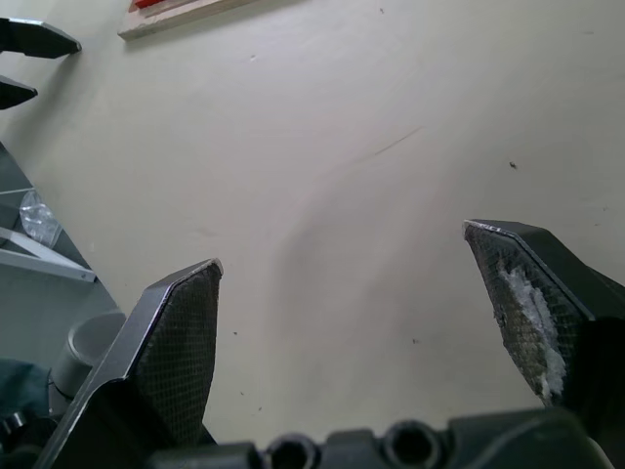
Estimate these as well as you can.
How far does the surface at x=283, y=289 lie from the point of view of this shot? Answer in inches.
5.5
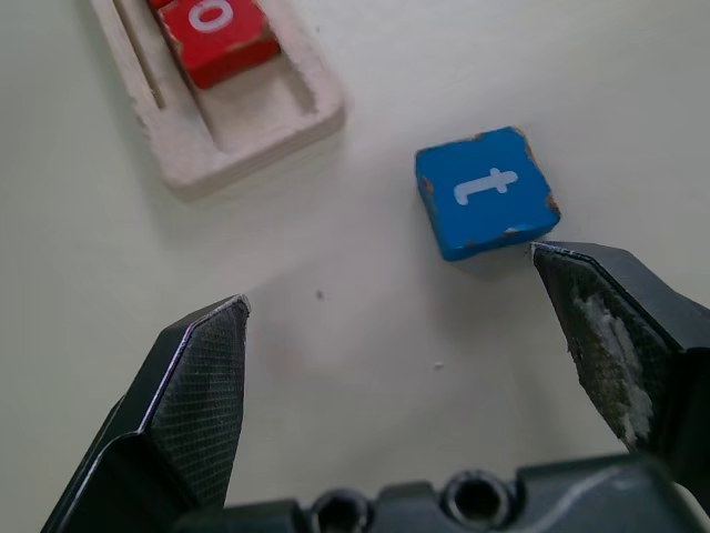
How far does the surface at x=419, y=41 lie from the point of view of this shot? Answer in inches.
5.6
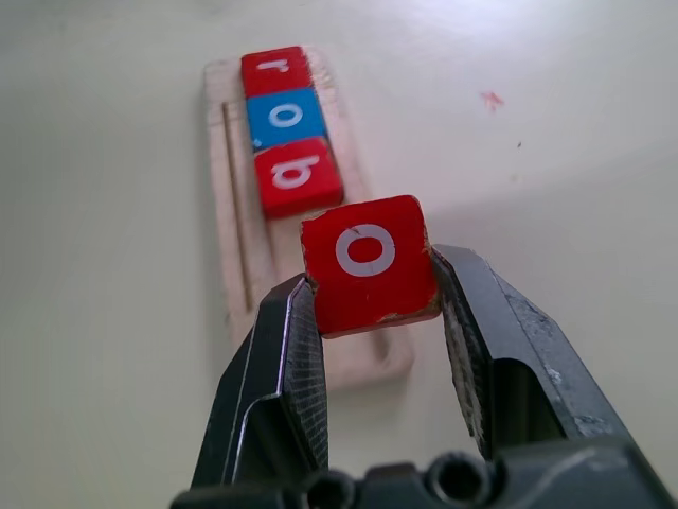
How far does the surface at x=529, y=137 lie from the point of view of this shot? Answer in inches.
7.6
